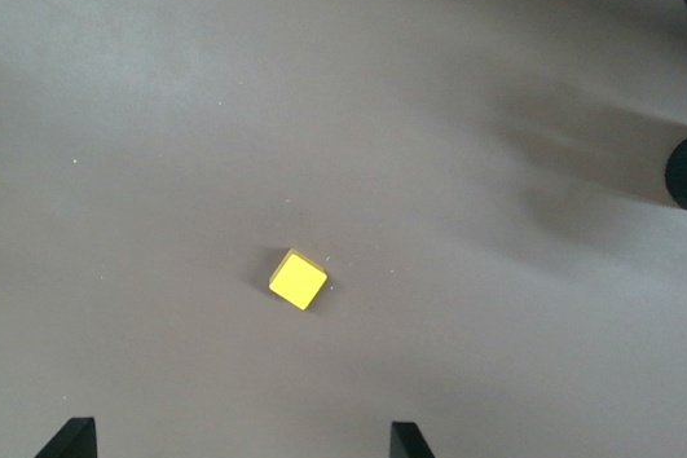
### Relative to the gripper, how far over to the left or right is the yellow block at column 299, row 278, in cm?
Best guess: 3.6cm right.

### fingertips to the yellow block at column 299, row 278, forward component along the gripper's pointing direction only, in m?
Roughly 0.416m.

